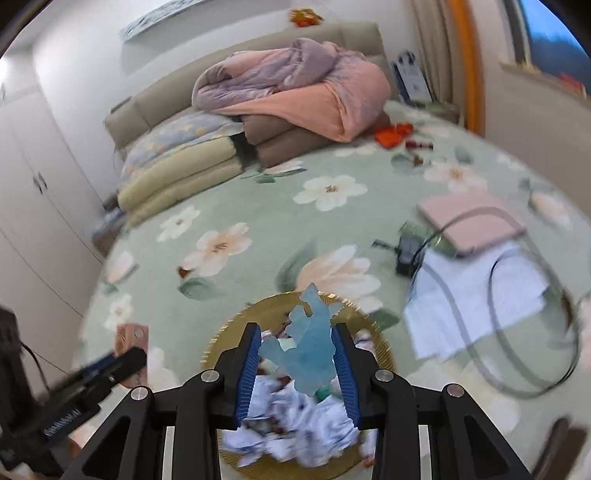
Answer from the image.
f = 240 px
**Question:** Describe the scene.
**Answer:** A black gripper with blue-lined fingers holds a translucent light-blue piece over a round gold container of crumpled white paper or cloth. Behind it is a bed with folded blankets piled near the headboard, and a black cable, a pink item and a pale cloth lie on the right. White cabinets stand along the left, and part of a window shows at the upper right.

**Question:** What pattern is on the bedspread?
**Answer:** It has large pale flowers with green leaves on a light green background.

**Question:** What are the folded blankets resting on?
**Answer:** They are resting on a bed, near its padded headboard.

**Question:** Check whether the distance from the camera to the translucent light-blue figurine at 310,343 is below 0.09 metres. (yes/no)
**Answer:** No

